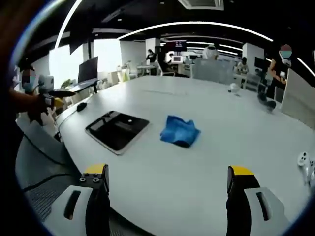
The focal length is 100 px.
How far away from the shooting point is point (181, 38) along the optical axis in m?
4.762

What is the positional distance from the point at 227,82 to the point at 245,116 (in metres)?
0.733

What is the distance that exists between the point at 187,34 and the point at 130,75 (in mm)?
3912

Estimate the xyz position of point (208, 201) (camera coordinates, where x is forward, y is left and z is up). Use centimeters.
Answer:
(13.4, -8.2, -14.7)

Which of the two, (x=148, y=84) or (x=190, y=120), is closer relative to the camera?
(x=190, y=120)

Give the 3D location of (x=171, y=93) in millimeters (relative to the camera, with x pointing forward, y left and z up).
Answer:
(611, -46, 163)

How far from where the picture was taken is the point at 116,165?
0.209m

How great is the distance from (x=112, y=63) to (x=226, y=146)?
236.37 inches

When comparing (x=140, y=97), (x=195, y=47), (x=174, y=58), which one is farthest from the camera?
(x=195, y=47)

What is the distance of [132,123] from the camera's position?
13.71 inches

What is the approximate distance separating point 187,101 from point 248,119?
0.315 m

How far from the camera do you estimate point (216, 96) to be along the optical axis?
0.576 m

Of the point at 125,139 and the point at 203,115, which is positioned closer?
the point at 125,139

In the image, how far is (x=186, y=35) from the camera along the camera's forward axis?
164.54 inches

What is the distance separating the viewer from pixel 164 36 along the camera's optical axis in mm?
4809

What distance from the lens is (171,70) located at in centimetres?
231.8

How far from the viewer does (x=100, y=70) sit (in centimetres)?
407.4
